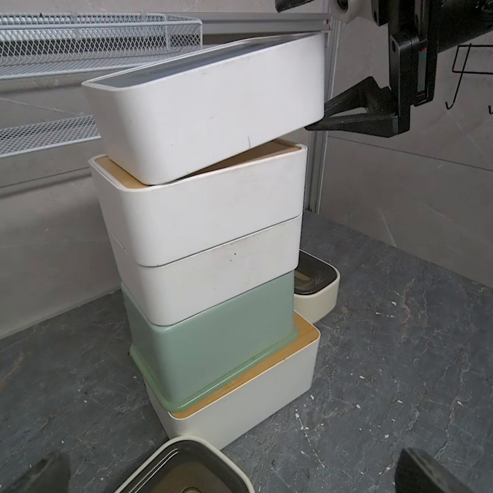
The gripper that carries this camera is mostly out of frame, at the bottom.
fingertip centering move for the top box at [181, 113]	left by 1.4 inches; up by 3.3 inches
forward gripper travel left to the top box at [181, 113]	7.2 inches
